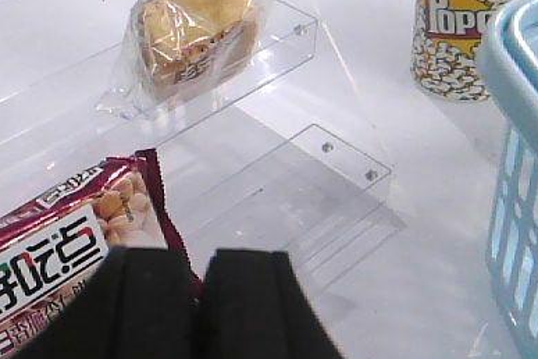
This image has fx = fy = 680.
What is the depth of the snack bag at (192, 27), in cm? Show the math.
Real span: about 8.1 cm
Opposite edges: (134, 7), (253, 49)
Span in the image = sqrt((253 - 134)^2 + (49 - 7)^2) = 126 px
Depth = focal length * real span / span in the image = 680 * 8.1 / 126 = 43.7 cm
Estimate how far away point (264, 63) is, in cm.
46.4
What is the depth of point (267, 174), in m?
0.547
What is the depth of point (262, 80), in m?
0.470
